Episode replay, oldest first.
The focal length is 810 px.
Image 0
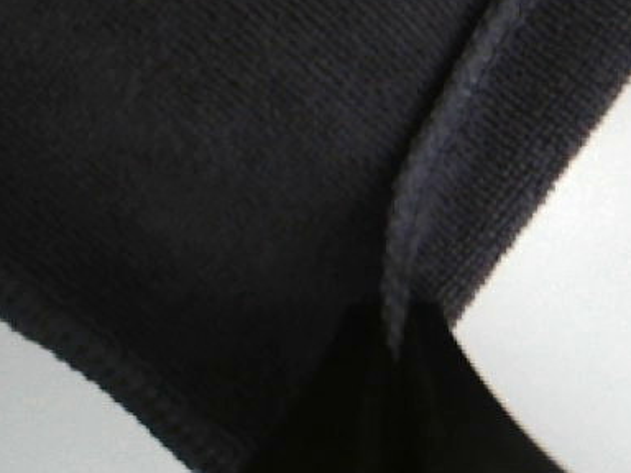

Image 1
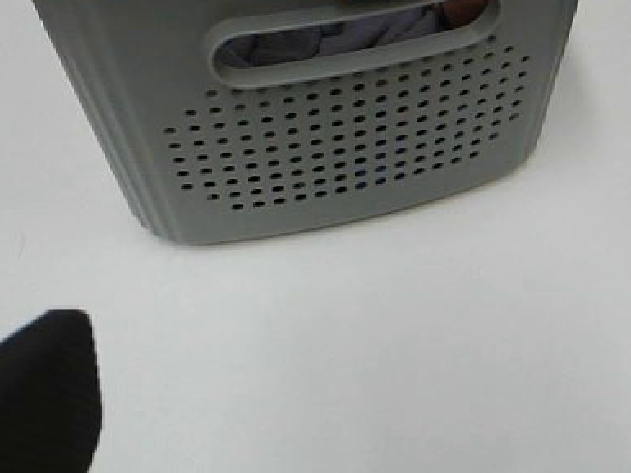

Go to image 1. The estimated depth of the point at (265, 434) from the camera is 37 cm.
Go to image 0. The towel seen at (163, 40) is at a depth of 11 cm.
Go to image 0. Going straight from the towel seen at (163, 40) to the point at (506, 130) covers 5 cm.
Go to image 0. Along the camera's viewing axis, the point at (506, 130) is 11 cm out.
